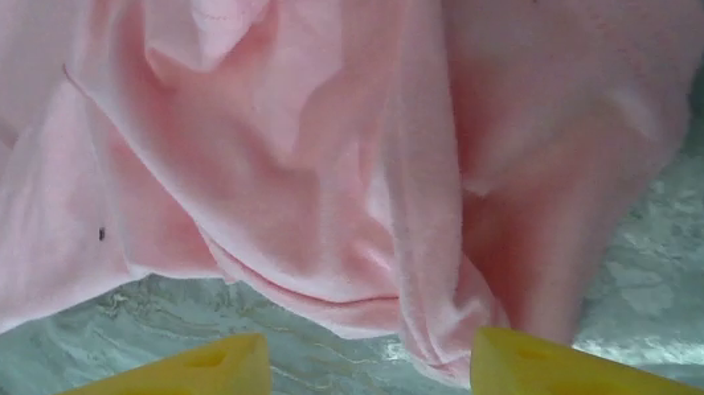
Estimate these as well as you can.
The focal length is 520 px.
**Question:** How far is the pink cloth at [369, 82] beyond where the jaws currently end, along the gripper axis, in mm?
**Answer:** 64 mm along the approach axis.

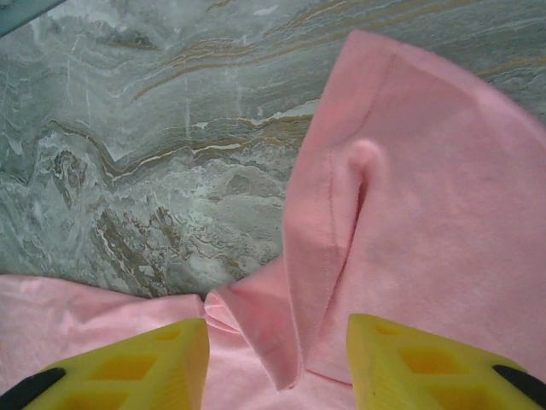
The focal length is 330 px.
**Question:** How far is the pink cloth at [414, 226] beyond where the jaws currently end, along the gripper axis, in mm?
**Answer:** 55 mm along the approach axis.

